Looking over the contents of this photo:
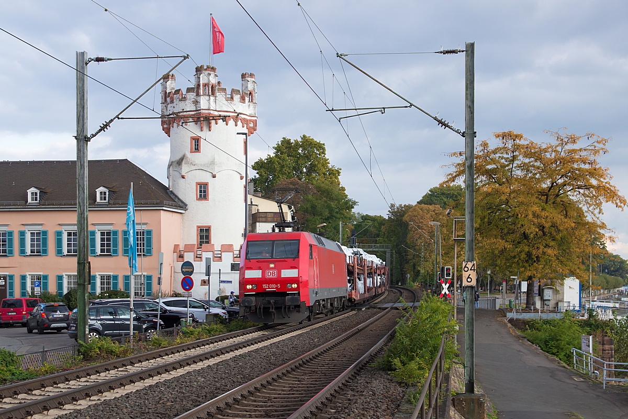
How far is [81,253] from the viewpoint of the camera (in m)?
17.4

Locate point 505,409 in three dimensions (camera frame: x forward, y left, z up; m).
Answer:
(14.50, -4.32, -4.52)

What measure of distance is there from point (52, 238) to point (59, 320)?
20694 millimetres

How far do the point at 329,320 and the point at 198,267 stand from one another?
79.2 ft

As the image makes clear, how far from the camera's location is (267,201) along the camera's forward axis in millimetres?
64500

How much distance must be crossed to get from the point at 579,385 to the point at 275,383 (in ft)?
34.6

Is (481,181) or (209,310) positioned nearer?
(209,310)

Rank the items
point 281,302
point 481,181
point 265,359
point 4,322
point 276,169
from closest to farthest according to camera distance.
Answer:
point 265,359 → point 281,302 → point 4,322 → point 481,181 → point 276,169

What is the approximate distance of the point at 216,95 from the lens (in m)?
50.9

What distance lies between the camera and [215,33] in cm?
3856

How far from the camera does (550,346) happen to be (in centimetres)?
3117

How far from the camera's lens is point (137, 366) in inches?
564

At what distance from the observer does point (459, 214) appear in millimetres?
41094

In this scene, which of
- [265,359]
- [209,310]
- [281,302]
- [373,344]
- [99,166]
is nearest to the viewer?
[265,359]

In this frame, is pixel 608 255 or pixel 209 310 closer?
pixel 209 310

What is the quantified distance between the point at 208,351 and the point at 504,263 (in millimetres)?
26292

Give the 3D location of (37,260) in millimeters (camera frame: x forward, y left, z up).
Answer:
(48156, 20685, -3823)

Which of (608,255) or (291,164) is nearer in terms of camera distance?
(608,255)

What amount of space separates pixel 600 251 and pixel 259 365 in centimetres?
2741

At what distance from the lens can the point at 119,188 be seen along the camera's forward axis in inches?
1949

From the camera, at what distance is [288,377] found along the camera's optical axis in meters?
13.0

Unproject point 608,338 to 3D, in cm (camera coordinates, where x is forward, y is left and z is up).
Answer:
(2883, -1320, -579)

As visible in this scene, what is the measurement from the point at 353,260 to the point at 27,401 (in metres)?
29.8
